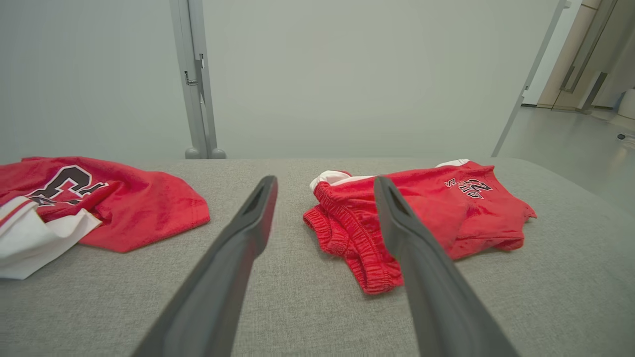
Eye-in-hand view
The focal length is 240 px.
From the look of it, the grey metal post seen at [202, 73] is 58 centimetres from the camera.
Measured in 3D, the distance from the pale wall seen at [372, 74] to the grey metal post seen at [202, 73] is 43 centimetres.
Of the surface at [277, 19] and the pale wall seen at [372, 74], the more remote from the camera is the pale wall seen at [372, 74].
Between the surface at [175, 25] and the surface at [371, 222], the distance is 60 centimetres.
